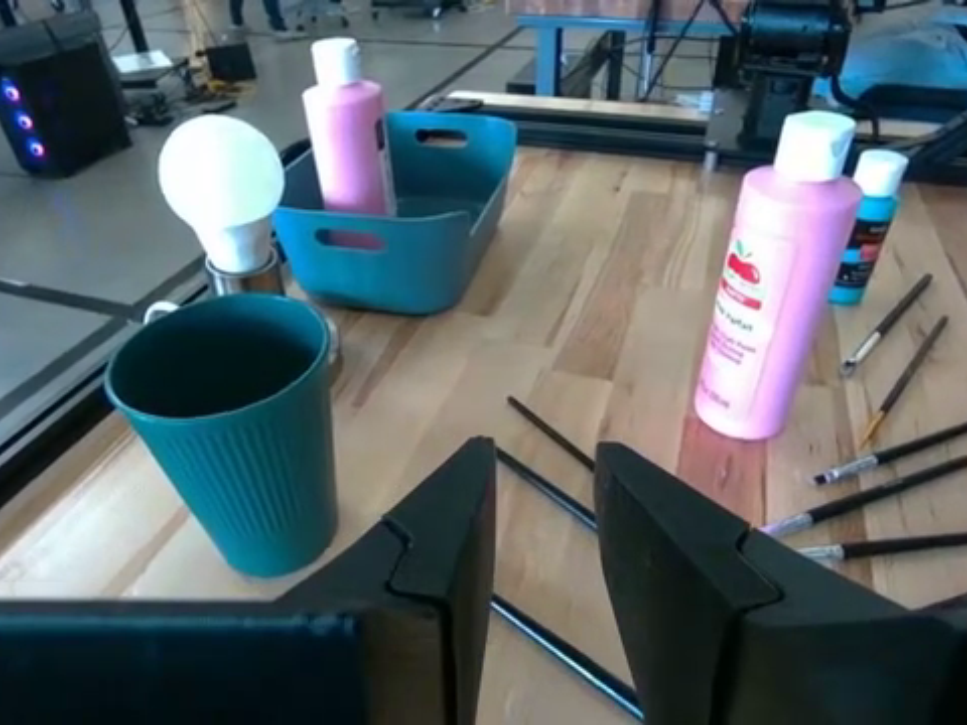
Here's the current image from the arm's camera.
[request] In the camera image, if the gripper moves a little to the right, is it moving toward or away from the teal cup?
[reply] away from
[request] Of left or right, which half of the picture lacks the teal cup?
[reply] right
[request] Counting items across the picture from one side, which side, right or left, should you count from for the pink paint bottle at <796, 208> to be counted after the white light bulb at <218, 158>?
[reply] left
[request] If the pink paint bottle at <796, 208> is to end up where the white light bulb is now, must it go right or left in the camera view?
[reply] left
